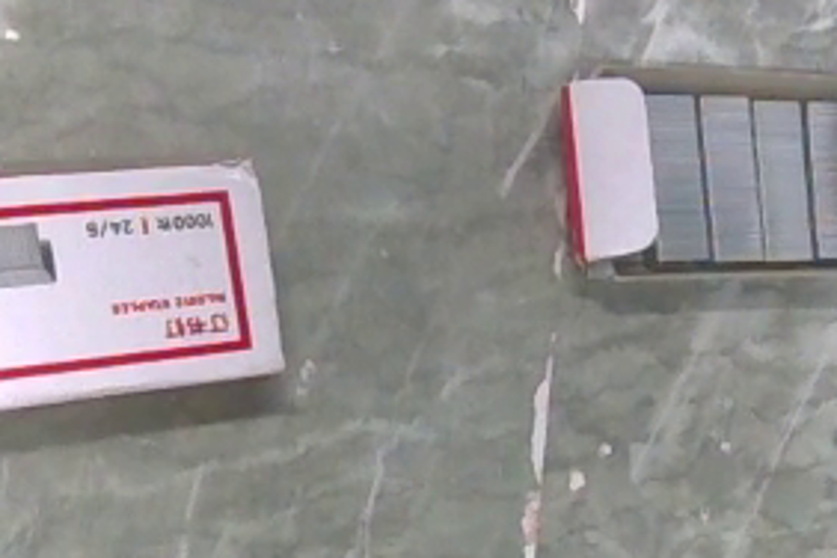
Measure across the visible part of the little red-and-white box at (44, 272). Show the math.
Real size ≈ 3.6 cm
Endpoints: (31, 175), (62, 402)
Size in the image = sqrt((62 - 31)^2 + (402 - 175)^2) = 229 px
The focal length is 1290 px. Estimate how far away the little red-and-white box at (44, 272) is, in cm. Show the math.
Distance from the camera = focal length * real size / size in the image = 1290 * 3.6 / 229 = 20.3 cm
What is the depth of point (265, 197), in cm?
23.4
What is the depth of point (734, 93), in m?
0.273
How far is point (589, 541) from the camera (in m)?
0.261
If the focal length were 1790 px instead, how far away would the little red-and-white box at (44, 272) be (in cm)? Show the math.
Distance from the camera = focal length * real size / size in the image = 1790 * 3.6 / 229 = 28.1 cm
